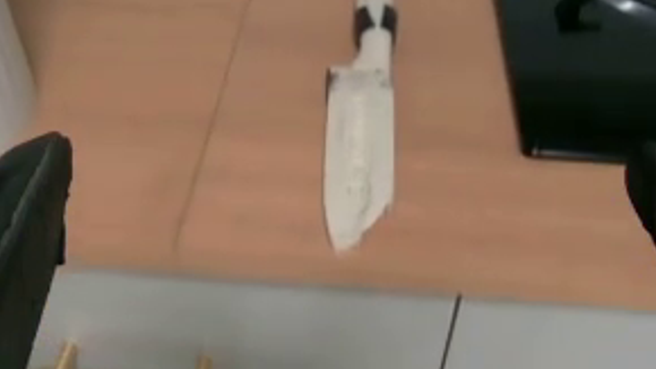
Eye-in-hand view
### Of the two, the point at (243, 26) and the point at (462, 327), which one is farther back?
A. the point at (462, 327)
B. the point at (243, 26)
B.

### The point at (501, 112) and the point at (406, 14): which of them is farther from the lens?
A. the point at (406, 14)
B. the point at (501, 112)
A.

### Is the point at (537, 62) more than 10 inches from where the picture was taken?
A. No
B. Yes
B.

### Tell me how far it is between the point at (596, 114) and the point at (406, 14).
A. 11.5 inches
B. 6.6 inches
B.

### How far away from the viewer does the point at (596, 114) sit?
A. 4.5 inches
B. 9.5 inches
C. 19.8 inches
C.

